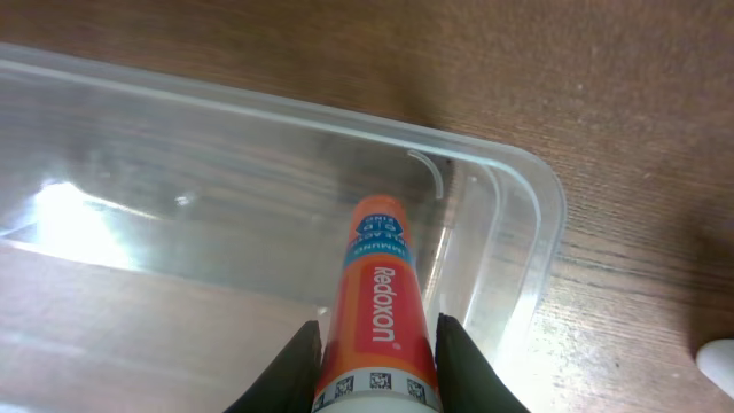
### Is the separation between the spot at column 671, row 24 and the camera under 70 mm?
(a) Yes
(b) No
(b) No

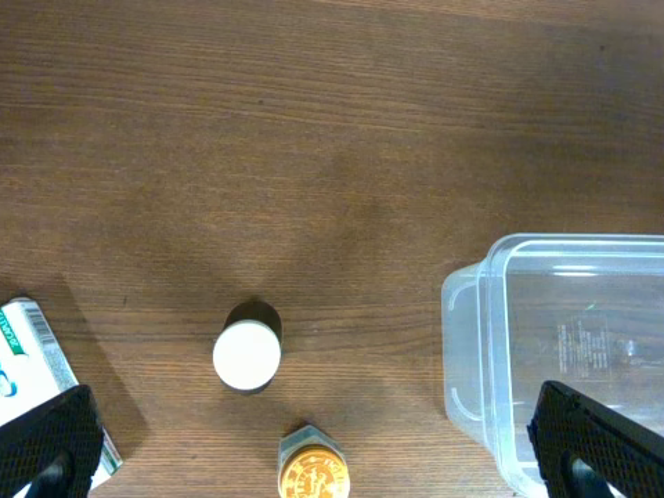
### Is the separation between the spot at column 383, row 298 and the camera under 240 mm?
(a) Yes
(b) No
(b) No

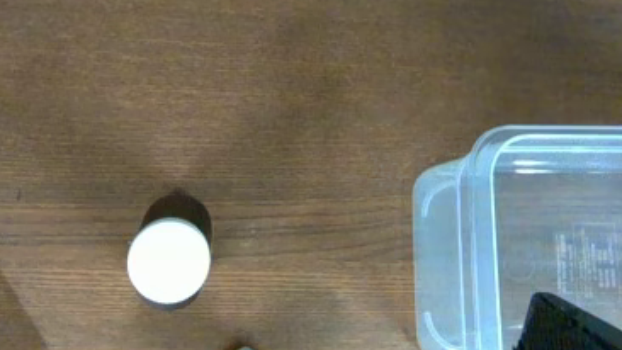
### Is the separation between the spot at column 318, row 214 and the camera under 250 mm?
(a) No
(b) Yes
(a) No

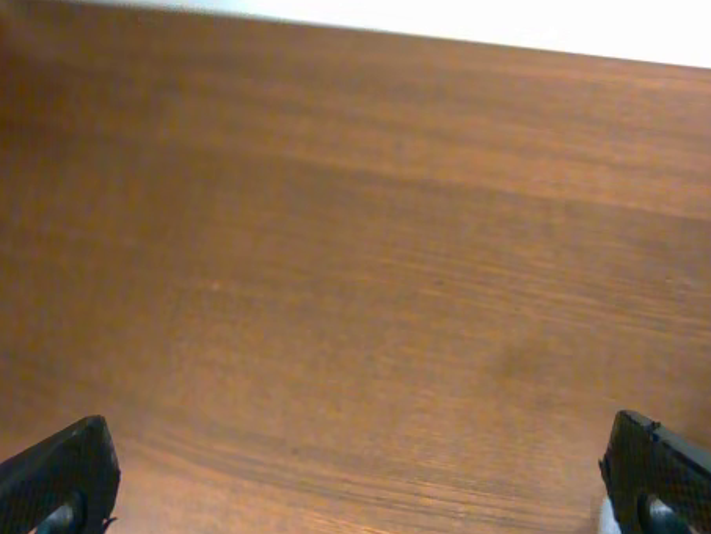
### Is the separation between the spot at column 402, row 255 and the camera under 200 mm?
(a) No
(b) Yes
(a) No

